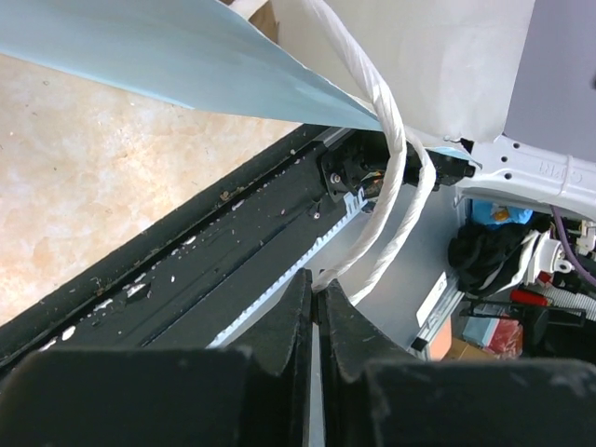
Question: Which is nearer in depth, point (568, 81) or point (112, 116)? Tell me briefly.
Answer: Point (112, 116), it seems.

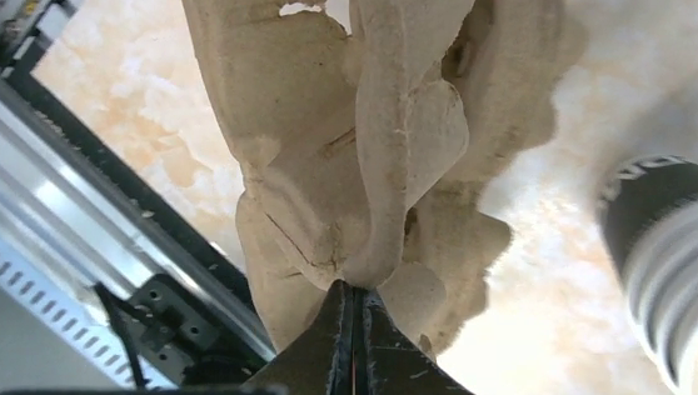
Question: Which is nearer in depth, point (613, 155) or point (345, 298)? Tell me briefly.
Answer: Point (345, 298), it seems.

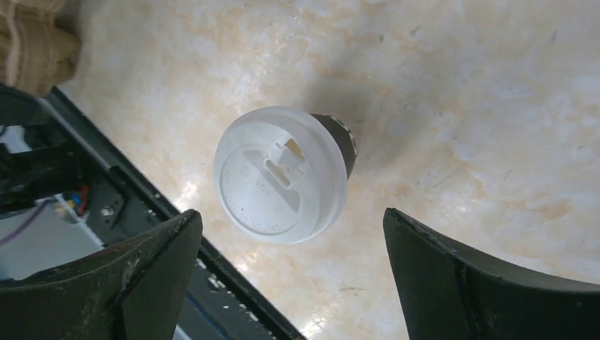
Question: Which is nearer in depth, point (131, 263) or point (326, 26)? Tell me briefly.
Answer: Point (131, 263), it seems.

